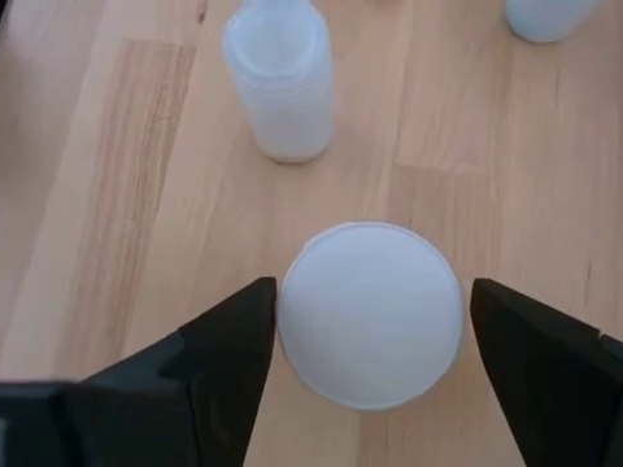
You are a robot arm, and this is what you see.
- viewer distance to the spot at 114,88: 19.0 centimetres
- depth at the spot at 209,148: 18.2 centimetres
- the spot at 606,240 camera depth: 16.5 centimetres
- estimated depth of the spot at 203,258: 17.2 centimetres
